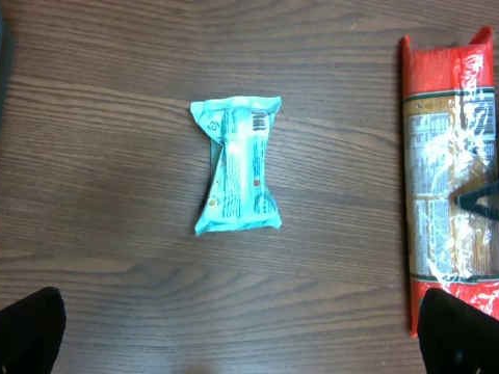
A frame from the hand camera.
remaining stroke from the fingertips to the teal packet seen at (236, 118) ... 22.8 cm
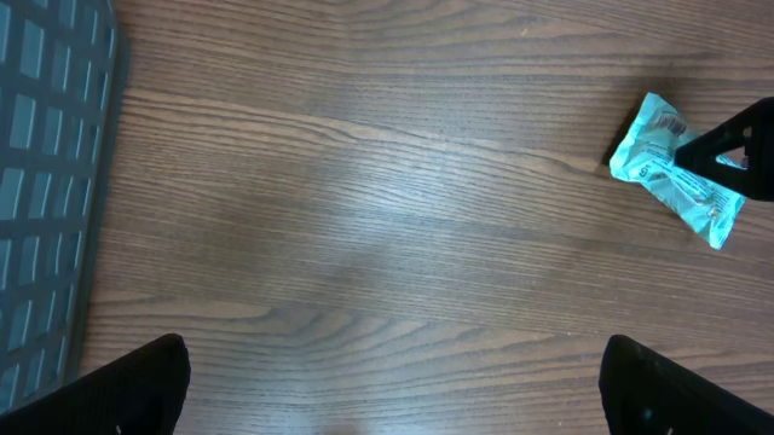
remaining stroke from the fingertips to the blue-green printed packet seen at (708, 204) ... 22.7 cm
